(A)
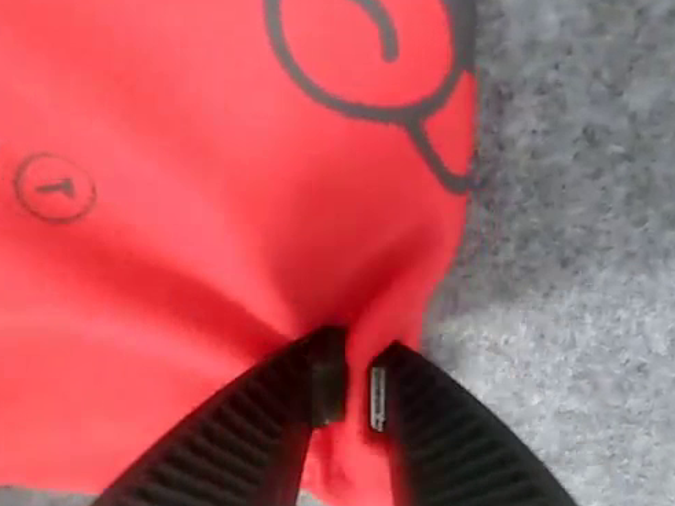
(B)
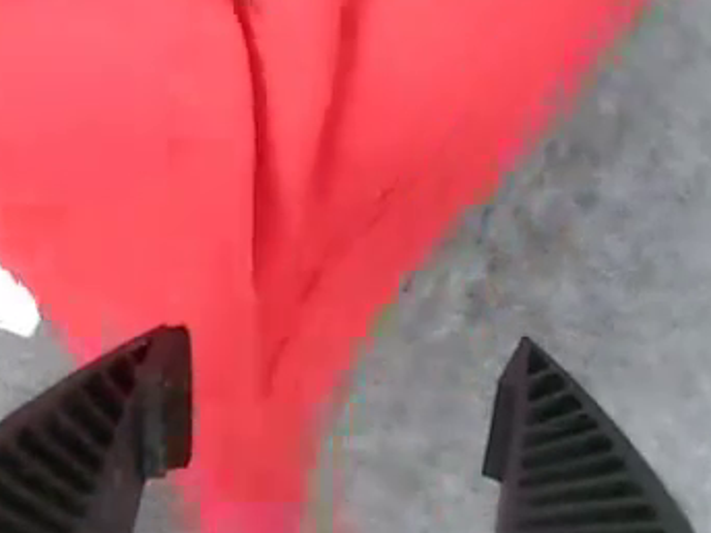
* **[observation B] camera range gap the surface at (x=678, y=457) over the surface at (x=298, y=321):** 3.6 centimeters
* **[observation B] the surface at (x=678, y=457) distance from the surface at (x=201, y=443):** 11.9 centimeters
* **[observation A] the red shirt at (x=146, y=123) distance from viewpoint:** 11.3 centimeters
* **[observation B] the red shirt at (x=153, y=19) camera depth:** 18.3 centimeters
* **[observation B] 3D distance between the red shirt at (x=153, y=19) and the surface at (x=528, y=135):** 8.6 centimeters
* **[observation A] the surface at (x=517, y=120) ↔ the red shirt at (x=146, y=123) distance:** 6.6 centimeters
